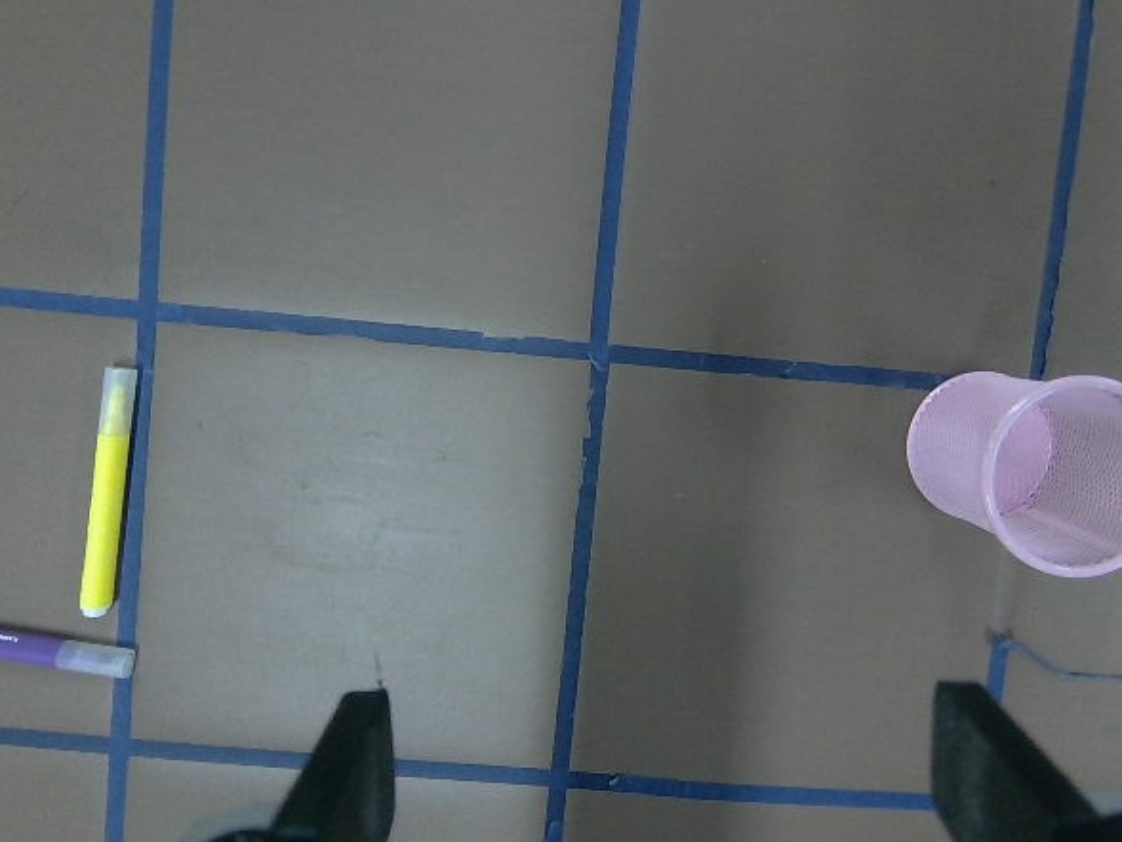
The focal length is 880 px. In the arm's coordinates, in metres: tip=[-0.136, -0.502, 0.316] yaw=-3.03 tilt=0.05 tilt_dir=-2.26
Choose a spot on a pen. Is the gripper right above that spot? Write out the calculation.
Pen: pixel (98, 589)
Where the gripper would land: (589, 453)
Gap right in the image: about -0.261 m
Gap up in the image: about -0.066 m
Image right, in the arm's axes = (cos(yaw), sin(yaw)) = (cos(-3.03), sin(-3.03)) = (-0.994, -0.111)
Image up, in the arm's axes = (-sin(yaw), cos(yaw)) = (0.111, -0.994)
Move = gap right * image right + gap up * image up = -0.261 * (-0.994, -0.111) + (-0.066) * (0.111, -0.994) = (0.252, 0.095) m
Target = tip + move = (-0.136, -0.502) + (0.252, 0.095) = (0.116, -0.407) m
Length of the move = sqrt(0.252^2 + 0.095^2) = 0.269 m
Lined up (within 0.02 m)? 0.269 >= 0.02, so no
